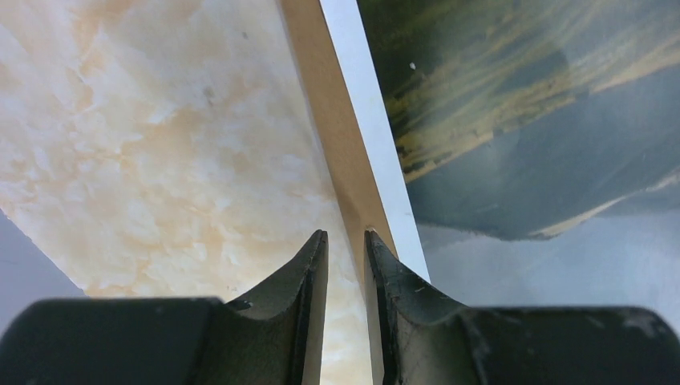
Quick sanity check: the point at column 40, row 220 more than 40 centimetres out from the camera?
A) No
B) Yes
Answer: A) No
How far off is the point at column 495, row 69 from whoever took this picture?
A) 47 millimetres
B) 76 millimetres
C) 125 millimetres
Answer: C) 125 millimetres
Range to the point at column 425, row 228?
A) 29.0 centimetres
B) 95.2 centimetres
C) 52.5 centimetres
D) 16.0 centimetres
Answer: D) 16.0 centimetres
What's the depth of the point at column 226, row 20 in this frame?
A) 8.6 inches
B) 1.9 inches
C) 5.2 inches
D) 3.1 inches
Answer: C) 5.2 inches
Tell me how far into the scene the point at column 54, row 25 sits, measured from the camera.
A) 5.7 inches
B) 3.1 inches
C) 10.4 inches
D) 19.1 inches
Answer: A) 5.7 inches
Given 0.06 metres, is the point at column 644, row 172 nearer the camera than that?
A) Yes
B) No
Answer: B) No
